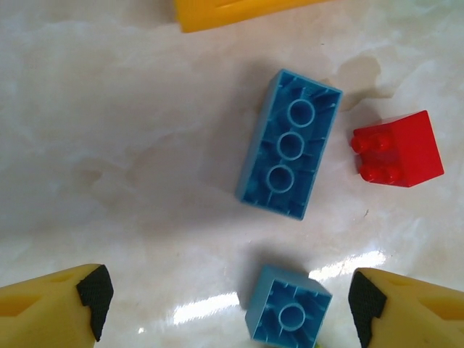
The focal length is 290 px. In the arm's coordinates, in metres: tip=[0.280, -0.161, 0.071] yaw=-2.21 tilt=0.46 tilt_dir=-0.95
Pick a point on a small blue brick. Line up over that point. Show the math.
Small blue brick: pixel (288, 313)
Where the gripper would land: (212, 238)
Offset right in the picture ≈ 0.037 m
Offset up in the picture ≈ -0.035 m
Picture right, in the arm's axes = (cos(yaw), sin(yaw)) = (cos(-2.21), sin(-2.21)) = (-0.597, -0.803)
Picture up, in the arm's axes = (-sin(yaw), cos(yaw)) = (0.803, -0.597)
Move = offset right * picture right + offset up * picture up = 0.037 * (-0.597, -0.803) + (-0.035) * (0.803, -0.597) = (-0.050, -0.009) m
New position = tip + move = (0.280, -0.161) + (-0.050, -0.009) = (0.230, -0.170) m
Distance to move = sqrt((-0.050)^2 + (-0.009)^2) = 0.051 m
Lined up to begin with (within 0.02 m)? 0.051 >= 0.02, so no
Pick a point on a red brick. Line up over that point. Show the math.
Red brick: pixel (398, 149)
Where the gripper would land: (212, 238)
Offset right in the picture ≈ 0.083 m
Offset up in the picture ≈ 0.046 m
Picture right, in the arm's axes = (cos(yaw), sin(yaw)) = (cos(-2.21), sin(-2.21)) = (-0.597, -0.803)
Picture up, in the arm's axes = (-sin(yaw), cos(yaw)) = (0.803, -0.597)
Move = offset right * picture right + offset up * picture up = 0.083 * (-0.597, -0.803) + 0.046 * (0.803, -0.597) = (-0.013, -0.094) m
New position = tip + move = (0.280, -0.161) + (-0.013, -0.094) = (0.267, -0.255) m
Distance to move = sqrt((-0.013)^2 + (-0.094)^2) = 0.095 m
Lined up to begin with (within 0.02 m)? 0.095 >= 0.02, so no
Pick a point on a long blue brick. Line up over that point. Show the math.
Long blue brick: pixel (290, 154)
Where the gripper would land: (212, 238)
Offset right in the picture ≈ 0.035 m
Offset up in the picture ≈ 0.043 m
Picture right, in the arm's axes = (cos(yaw), sin(yaw)) = (cos(-2.21), sin(-2.21)) = (-0.597, -0.803)
Picture up, in the arm's axes = (-sin(yaw), cos(yaw)) = (0.803, -0.597)
Move = offset right * picture right + offset up * picture up = 0.035 * (-0.597, -0.803) + 0.043 * (0.803, -0.597) = (0.014, -0.054) m
New position = tip + move = (0.280, -0.161) + (0.014, -0.054) = (0.294, -0.215) m
Distance to move = sqrt(0.014^2 + (-0.054)^2) = 0.056 m
Lined up to begin with (within 0.02 m)? 0.056 >= 0.02, so no
